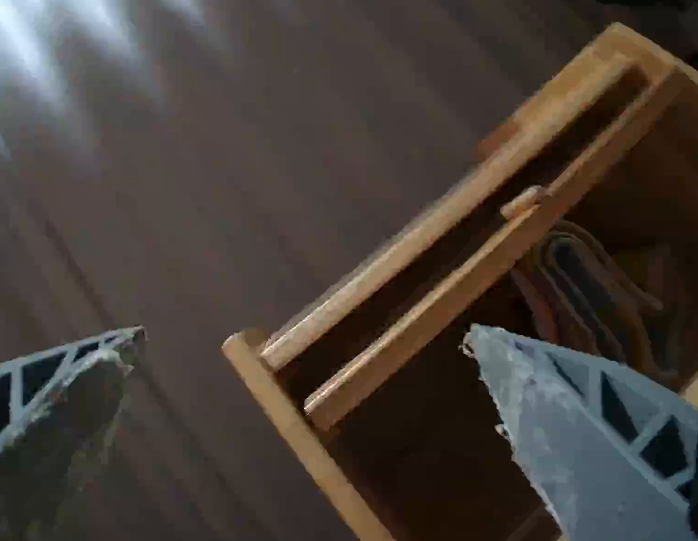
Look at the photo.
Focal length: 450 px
Input: How much farther away does the towel at (584, 285) sit than pixel (47, 504)? (in millimeters)
Output: 316
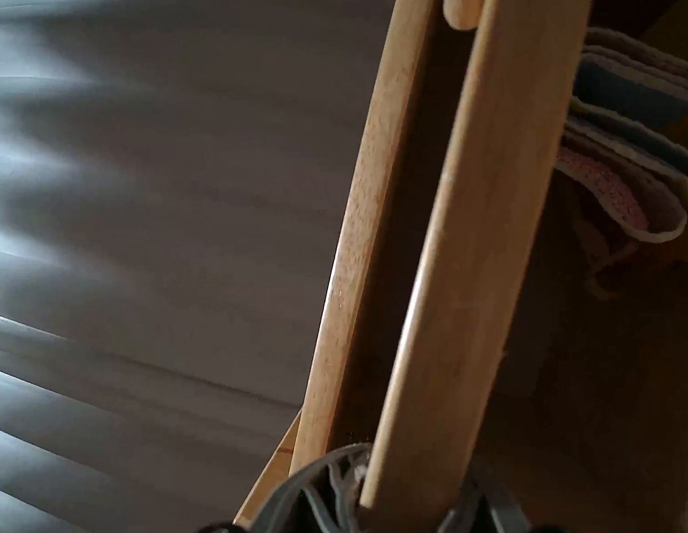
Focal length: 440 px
Input: How much farther away does pixel (88, 407) sit than the folded towel at (659, 179)? (in millimeters)
Output: 971
